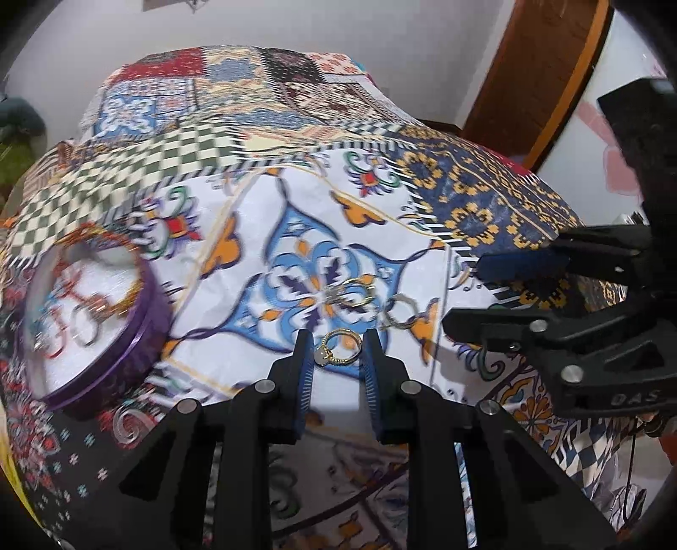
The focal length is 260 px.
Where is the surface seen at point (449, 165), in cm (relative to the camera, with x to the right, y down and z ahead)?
(9.9, -9.7, 20.6)

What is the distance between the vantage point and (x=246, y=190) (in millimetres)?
146

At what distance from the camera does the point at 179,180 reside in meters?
0.14

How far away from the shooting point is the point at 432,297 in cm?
15.4

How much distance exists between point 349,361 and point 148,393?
0.337ft

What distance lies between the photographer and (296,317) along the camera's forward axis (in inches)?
5.32

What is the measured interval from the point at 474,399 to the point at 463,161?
0.20m

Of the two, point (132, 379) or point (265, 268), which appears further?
point (265, 268)

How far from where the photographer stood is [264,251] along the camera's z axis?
0.14 meters

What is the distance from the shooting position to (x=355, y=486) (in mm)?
84

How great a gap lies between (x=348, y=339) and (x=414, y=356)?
3.8cm

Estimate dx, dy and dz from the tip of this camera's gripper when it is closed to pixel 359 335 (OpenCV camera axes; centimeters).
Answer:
(1.1, -0.1, 0.5)

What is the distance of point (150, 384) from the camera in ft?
0.30

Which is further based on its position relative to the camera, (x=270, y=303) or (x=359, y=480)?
(x=270, y=303)

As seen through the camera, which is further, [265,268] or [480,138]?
[480,138]

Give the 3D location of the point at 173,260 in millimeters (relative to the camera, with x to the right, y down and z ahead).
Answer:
(-97, -7, 130)

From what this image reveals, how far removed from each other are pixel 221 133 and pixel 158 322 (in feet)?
0.53

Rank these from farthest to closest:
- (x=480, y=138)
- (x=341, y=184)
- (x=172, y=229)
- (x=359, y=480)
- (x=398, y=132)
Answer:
(x=480, y=138)
(x=398, y=132)
(x=341, y=184)
(x=172, y=229)
(x=359, y=480)

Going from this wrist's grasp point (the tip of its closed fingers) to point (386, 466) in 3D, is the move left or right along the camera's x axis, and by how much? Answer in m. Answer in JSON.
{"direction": "right", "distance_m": 0.021}

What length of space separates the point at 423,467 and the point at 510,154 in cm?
199.8

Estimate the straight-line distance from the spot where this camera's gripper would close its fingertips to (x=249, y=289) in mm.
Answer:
56

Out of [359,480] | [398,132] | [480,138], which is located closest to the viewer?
[359,480]

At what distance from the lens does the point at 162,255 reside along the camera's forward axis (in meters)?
0.13

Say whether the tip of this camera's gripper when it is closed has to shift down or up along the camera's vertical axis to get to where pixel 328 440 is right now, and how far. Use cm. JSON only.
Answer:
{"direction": "down", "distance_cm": 3.8}

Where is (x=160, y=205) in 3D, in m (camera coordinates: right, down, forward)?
(-0.111, -0.042, 0.131)

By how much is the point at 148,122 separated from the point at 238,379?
0.48 metres

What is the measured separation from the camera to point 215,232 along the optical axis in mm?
137
